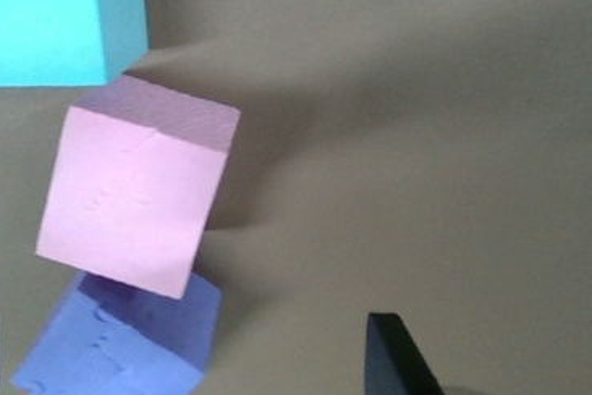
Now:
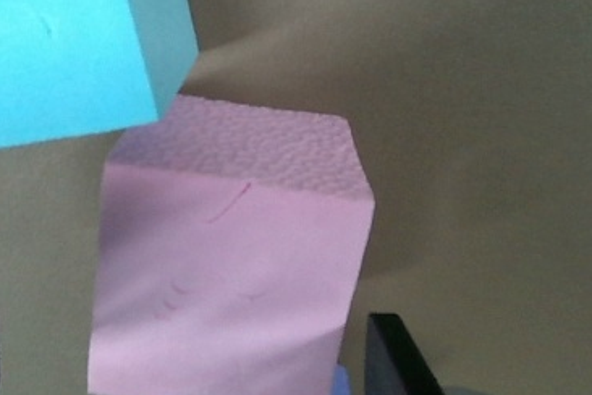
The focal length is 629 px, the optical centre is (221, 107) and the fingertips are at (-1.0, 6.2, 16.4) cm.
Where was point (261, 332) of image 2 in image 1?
[150, 228]
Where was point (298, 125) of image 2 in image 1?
[205, 108]
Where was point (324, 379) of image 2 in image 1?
[185, 265]
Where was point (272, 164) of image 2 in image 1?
[174, 124]
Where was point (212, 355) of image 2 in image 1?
[118, 239]
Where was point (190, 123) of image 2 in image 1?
[131, 94]
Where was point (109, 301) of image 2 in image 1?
[58, 193]
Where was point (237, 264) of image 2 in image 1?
[141, 181]
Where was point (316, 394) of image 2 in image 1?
[179, 274]
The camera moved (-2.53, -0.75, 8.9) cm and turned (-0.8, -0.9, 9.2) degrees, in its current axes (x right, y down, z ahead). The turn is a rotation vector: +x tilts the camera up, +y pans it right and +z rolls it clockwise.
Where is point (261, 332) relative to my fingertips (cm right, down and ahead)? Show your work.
In image 1: (150, 228)
Lens distortion: small
Corrected for the turn = (150, 228) rotated by (0.8, 0.9, -9.2) degrees = (180, 228)
Shift in y = 228 - 332 = -104 px
Pixels from centre = 228 - 107 = 121 px
Depth = (focal length * move down - pixels from centre * move ahead) / shift = (629 * (-0.75) - 121 * 8.9) / (-104) = (-471.75 - 1076.9) / (-104) = -1548.65 / (-104) = 14.9 cm
Right of the camera = (x - centre x) * depth / focal length = (261 - 221) * 14.9 / 629 = 0.9 cm
Down from the camera = (y - centre y) * depth / focal length = (332 - 107) * 14.9 / 629 = 5.3 cm
From the fingertips = (right, down, depth) - fingertips = (0.9, 5.3, 14.9) - (-1.0, 6.2, 16.4) = (1.9, -0.9, -1.5) cm
Would closing now pinch that exact spot? yes
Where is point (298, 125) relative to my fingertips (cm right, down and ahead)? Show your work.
In image 1: (205, 108)
Lens distortion: small
Corrected for the turn = (205, 108) rotated by (0.8, 0.9, -9.2) degrees = (215, 101)
Shift in x = 215 - 298 = -83 px
Pixels from centre = 215 - 221 = -6 px
Depth = (focal length * move right - pixels from centre * move ahead) / shift = (629 * (-2.53) - (-6) * 8.9) / (-83) = (-1591.37 - (-53.4)) / (-83) = -1537.97 / (-83) = 18.5 cm
Right of the camera = (x - centre x) * depth / focal length = (298 - 221) * 18.5 / 629 = 2.3 cm
Down from the camera = (y - centre y) * depth / focal length = (125 - 107) * 18.5 / 629 = 0.5 cm
From the fingertips = (right, down, depth) - fingertips = (2.3, 0.5, 18.5) - (-1.0, 6.2, 16.4) = (3.3, -5.7, 2.1) cm
Would closing now pinch that exact spot? no
